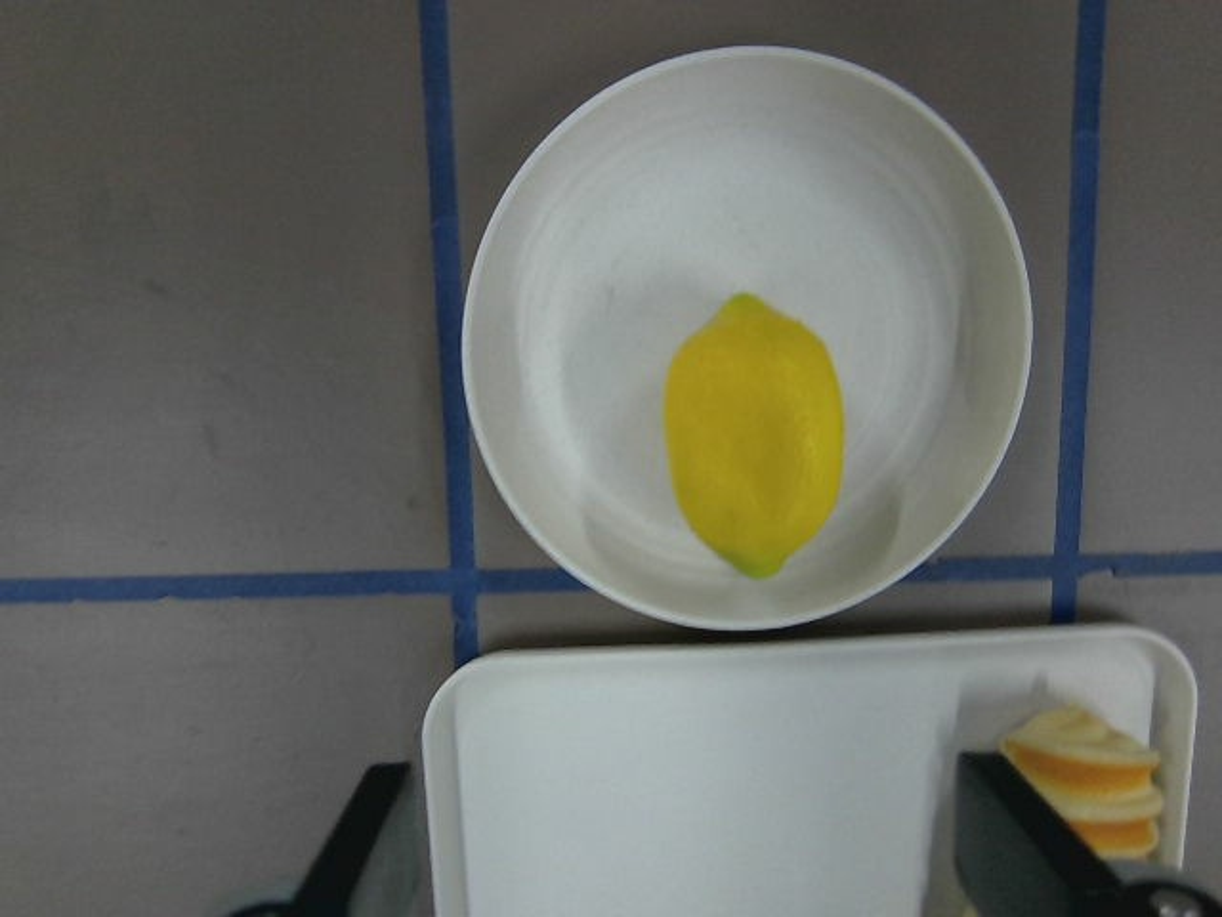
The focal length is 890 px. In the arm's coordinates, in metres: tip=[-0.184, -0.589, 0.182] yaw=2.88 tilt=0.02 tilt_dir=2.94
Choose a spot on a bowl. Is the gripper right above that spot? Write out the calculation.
Bowl: pixel (778, 172)
Where the gripper would land: (640, 563)
Offset right in the image ≈ 0.052 m
Offset up in the image ≈ 0.140 m
Image right, in the arm's axes = (cos(yaw), sin(yaw)) = (cos(2.88), sin(2.88)) = (-0.966, 0.259)
Image up, in the arm's axes = (-sin(yaw), cos(yaw)) = (-0.259, -0.966)
Move = offset right × image right + offset up × image up = 0.052 × (-0.966, 0.259) + 0.140 × (-0.259, -0.966) = (-0.086, -0.122) m
Goal = tip + move = (-0.184, -0.589) + (-0.086, -0.122) = (-0.270, -0.711) m
Length of the move = √((-0.086)² + (-0.122)²) = 0.149 m
Lined up (within 0.02 m)? 0.149 ≥ 0.02, so no
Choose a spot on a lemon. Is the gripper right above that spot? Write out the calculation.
Lemon: pixel (753, 390)
Where the gripper would land: (640, 563)
Offset right in the image ≈ 0.034 m
Offset up in the image ≈ 0.065 m
Image right, in the arm's axes = (cos(yaw), sin(yaw)) = (cos(2.88), sin(2.88)) = (-0.966, 0.259)
Image up, in the arm's axes = (-sin(yaw), cos(yaw)) = (-0.259, -0.966)
Move = offset right × image right + offset up × image up = 0.034 × (-0.966, 0.259) + 0.065 × (-0.259, -0.966) = (-0.050, -0.054) m
Goal = tip + move = (-0.184, -0.589) + (-0.050, -0.054) = (-0.234, -0.643) m
Length of the move = √((-0.050)² + (-0.054)²) = 0.074 m
Lined up (within 0.02 m)? 0.074 ≥ 0.02, so no
